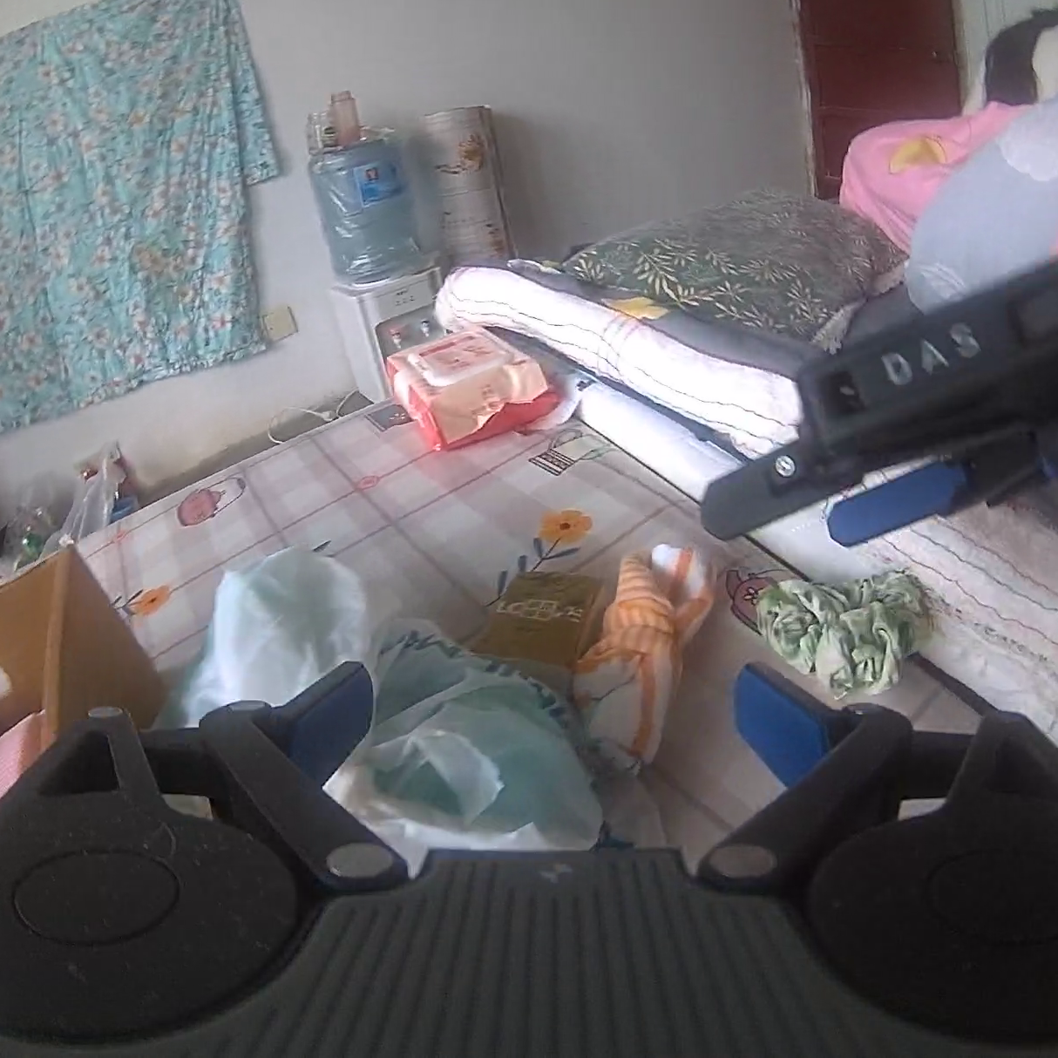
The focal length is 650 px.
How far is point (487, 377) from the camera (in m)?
0.550
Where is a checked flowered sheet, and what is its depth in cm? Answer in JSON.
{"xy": [408, 500], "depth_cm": 51.1}
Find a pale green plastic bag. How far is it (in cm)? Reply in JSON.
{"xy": [460, 753], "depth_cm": 21.8}
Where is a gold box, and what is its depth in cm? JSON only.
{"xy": [543, 618], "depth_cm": 33.9}
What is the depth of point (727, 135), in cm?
226.7
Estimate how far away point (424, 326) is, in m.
1.767
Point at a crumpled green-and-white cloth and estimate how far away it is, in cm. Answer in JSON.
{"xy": [839, 622], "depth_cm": 29.8}
